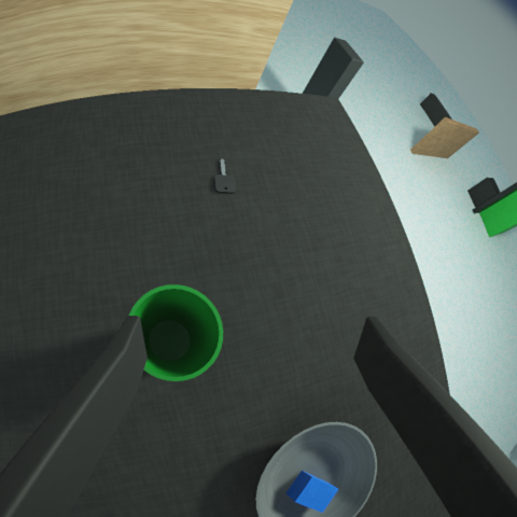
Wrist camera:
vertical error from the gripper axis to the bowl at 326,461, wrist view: down 0.265 m
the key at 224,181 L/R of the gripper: left
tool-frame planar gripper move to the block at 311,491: right 0.080 m, down 0.259 m
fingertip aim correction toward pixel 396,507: right 0.234 m, down 0.373 m
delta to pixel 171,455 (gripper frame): left 0.066 m, down 0.220 m, forward 0.072 m
